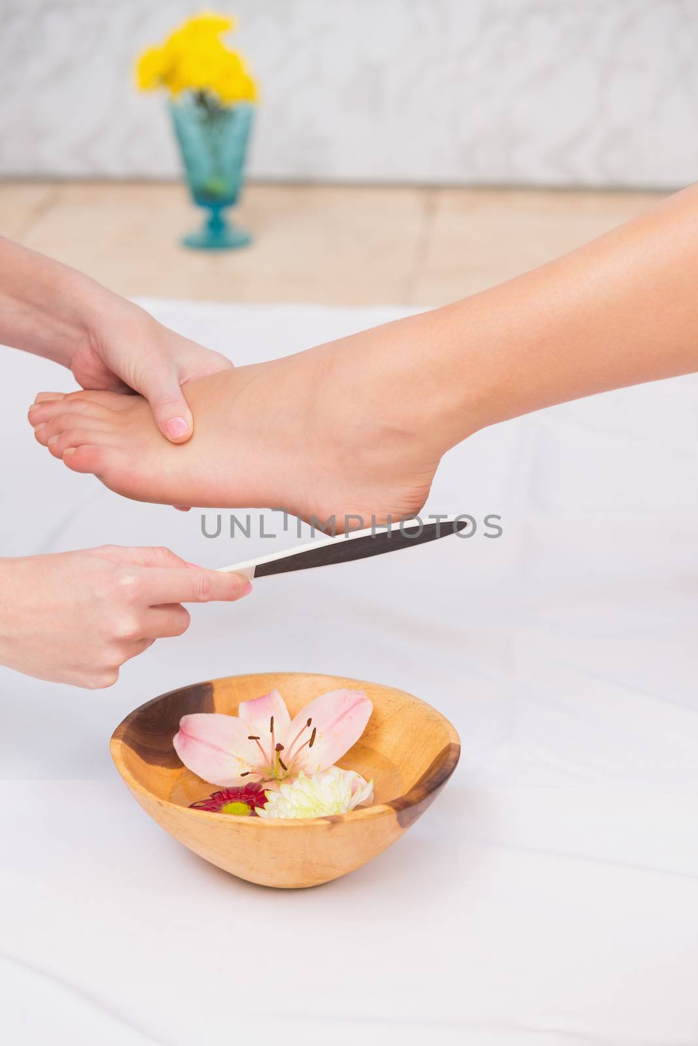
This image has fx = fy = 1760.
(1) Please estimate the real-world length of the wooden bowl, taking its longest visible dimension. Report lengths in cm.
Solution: 18.5 cm
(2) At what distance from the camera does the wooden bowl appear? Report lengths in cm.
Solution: 94.5 cm
